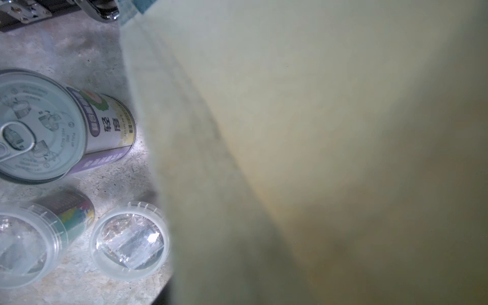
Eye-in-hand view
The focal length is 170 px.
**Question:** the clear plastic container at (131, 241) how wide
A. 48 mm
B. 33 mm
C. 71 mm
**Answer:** C

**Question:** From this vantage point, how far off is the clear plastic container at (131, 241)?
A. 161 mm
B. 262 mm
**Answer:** A

